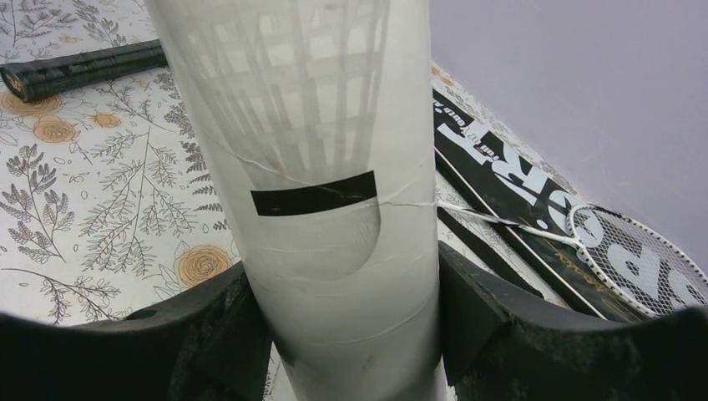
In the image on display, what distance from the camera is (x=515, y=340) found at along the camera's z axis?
0.068m

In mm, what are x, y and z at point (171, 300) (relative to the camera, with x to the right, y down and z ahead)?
(-44, 23, 85)

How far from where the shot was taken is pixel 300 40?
0.197 ft

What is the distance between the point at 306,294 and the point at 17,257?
0.248m

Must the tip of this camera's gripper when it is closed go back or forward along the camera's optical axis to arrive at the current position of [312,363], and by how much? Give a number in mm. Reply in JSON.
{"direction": "back", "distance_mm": 52}

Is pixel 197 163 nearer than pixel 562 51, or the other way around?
pixel 197 163

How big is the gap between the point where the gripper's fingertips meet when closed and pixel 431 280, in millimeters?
55

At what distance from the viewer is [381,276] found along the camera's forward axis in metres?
0.084

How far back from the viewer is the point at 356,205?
0.244ft

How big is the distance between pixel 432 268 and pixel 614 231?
1.823 feet

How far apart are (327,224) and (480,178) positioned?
0.445 metres

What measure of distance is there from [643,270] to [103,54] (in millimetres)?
693

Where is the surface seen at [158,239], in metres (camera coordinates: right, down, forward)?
(-0.149, 0.026, 0.269)

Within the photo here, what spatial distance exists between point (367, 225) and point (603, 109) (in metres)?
0.646

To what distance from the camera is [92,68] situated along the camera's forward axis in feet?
1.088

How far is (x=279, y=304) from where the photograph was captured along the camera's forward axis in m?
0.090

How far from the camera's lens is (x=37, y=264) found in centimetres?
22.8

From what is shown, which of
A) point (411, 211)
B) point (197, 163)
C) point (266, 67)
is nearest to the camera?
point (266, 67)

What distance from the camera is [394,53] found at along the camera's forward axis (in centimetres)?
6.7

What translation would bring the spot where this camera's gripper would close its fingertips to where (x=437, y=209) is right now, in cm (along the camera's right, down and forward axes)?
(9.4, -1.3, 27.2)

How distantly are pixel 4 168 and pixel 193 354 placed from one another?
0.976 feet

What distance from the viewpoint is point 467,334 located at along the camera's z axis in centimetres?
9.7

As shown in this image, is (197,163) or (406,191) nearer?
(406,191)

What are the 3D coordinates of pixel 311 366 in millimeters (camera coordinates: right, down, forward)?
(-13, 44, 99)

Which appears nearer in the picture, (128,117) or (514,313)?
(514,313)

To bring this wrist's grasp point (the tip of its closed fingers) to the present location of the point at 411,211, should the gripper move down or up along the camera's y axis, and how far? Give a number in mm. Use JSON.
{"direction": "up", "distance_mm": 17}

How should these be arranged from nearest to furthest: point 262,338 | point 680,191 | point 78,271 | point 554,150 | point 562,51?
point 262,338 → point 78,271 → point 680,191 → point 562,51 → point 554,150
